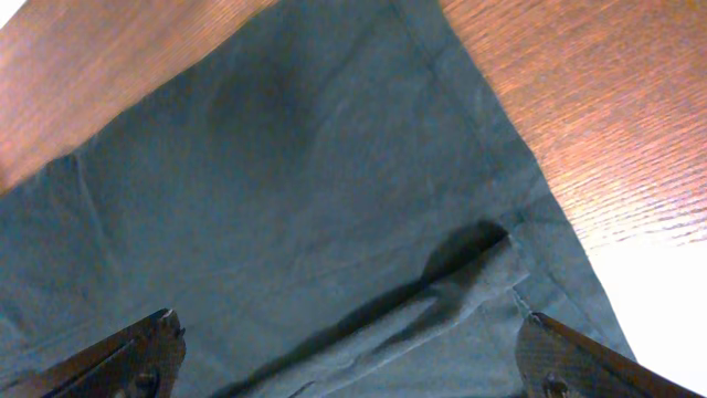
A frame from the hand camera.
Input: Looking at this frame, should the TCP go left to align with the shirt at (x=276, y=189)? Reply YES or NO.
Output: YES
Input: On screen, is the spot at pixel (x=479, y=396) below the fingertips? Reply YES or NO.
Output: YES
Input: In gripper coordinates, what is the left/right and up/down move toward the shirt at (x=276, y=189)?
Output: 5.8 centimeters to the left / 3.9 centimeters down
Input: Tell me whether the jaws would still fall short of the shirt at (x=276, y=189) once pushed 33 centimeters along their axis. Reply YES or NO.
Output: NO
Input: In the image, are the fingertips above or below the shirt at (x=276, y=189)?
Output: below
